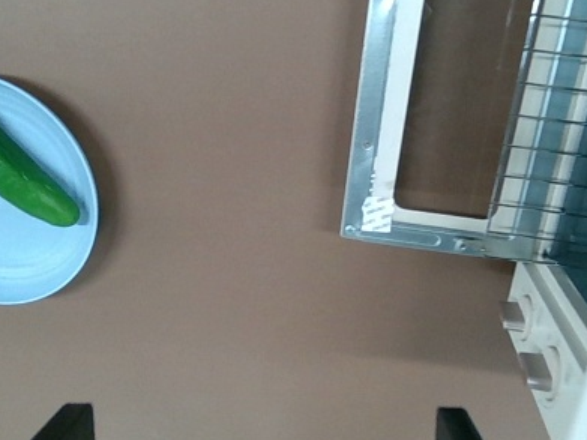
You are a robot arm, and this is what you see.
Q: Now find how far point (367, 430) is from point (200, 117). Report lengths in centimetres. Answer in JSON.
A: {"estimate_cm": 37.2}
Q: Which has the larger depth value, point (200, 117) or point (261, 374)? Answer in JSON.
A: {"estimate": "point (261, 374)"}
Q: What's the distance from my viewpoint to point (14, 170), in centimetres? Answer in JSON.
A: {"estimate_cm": 51.2}
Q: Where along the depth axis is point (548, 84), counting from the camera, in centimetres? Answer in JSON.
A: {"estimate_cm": 43.4}
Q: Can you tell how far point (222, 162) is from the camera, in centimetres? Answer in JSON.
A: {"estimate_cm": 53.1}
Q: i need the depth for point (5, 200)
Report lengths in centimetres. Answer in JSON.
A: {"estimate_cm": 55.8}
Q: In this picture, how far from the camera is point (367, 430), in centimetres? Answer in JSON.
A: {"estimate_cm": 62.4}
